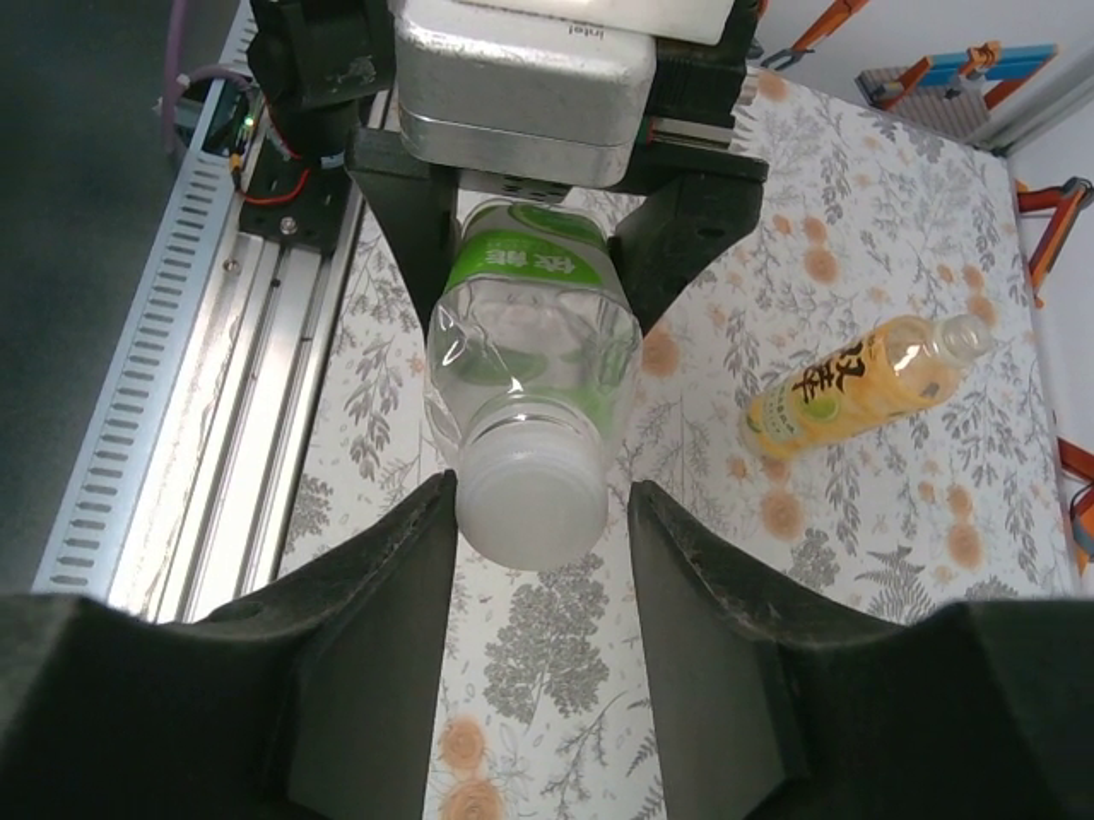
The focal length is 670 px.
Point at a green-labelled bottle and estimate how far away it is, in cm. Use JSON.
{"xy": [527, 333], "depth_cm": 17.0}
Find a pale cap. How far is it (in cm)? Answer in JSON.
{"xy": [534, 513], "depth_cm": 14.2}
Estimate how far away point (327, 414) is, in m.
0.475
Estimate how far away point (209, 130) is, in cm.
51.4
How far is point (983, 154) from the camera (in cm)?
80.1
